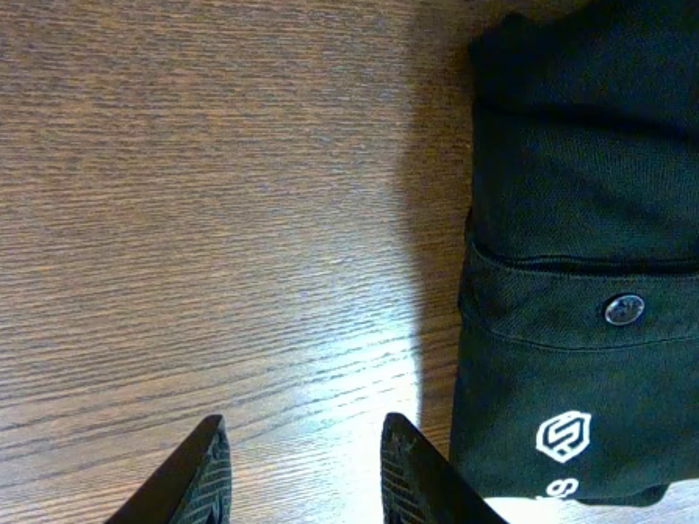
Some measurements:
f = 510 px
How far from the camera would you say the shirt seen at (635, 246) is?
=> Around 169 millimetres
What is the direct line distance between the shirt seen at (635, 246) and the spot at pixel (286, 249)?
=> Around 112 millimetres
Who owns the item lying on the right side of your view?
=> I can't tell who owns it from the picture.
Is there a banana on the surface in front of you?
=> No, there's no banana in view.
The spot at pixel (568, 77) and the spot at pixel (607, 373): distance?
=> Around 104 millimetres
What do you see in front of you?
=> A folded dark garment with a metal button and a white logo lies on a brown wood-grain surface, with two dark gripper fingertips at the bottom of the view.
